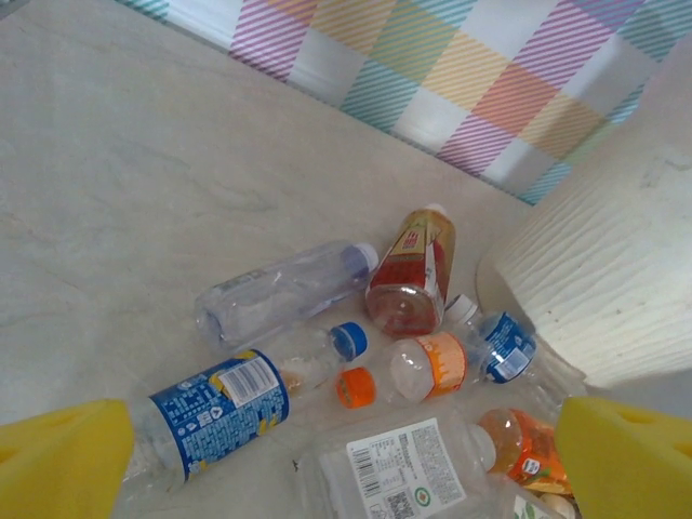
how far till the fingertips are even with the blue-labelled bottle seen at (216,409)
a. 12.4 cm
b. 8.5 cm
a
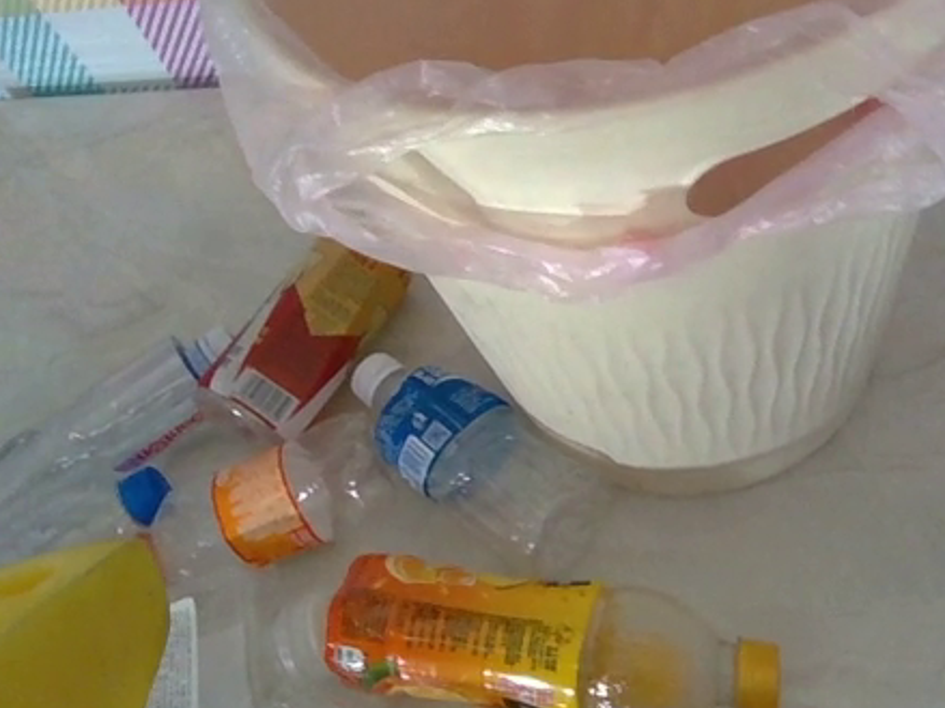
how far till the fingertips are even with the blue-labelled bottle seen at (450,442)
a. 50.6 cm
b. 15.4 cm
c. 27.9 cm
c
